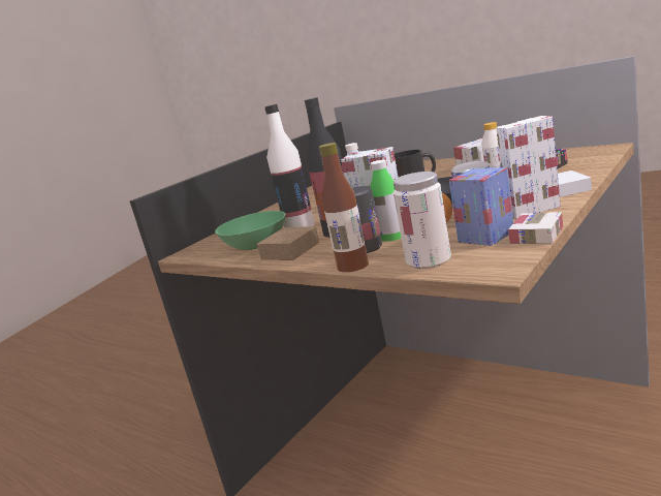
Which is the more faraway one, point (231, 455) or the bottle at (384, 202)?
Point (231, 455).
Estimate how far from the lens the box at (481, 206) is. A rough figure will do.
99 cm.
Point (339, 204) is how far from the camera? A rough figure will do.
99 cm.
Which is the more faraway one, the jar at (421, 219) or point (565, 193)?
Point (565, 193).
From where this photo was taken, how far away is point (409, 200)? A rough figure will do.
93 cm.
